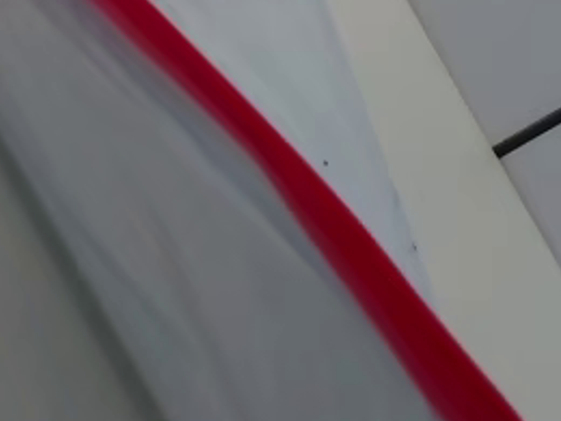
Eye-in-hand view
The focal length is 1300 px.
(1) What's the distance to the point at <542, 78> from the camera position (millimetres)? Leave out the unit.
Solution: 402
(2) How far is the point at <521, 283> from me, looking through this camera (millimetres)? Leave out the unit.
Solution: 385
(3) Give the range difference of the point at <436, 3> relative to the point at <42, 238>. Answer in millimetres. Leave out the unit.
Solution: 143
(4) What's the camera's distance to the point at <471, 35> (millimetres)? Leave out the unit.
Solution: 414
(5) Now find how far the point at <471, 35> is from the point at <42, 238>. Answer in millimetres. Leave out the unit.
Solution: 187
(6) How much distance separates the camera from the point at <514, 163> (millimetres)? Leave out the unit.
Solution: 411
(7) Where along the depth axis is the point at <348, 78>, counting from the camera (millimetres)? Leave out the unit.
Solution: 373
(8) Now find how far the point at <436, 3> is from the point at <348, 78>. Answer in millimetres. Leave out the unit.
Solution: 62
